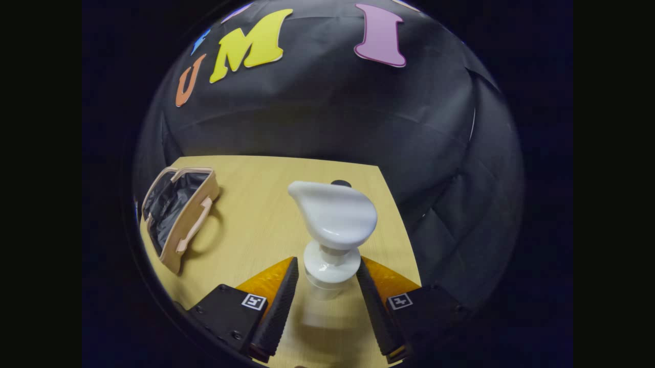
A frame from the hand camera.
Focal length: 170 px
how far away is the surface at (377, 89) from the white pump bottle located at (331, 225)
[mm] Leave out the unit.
565

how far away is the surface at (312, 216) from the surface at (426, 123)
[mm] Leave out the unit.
643

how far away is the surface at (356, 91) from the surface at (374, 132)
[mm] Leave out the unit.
177

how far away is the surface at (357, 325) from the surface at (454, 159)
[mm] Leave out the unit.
793

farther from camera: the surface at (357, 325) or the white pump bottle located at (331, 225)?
surface at (357, 325)

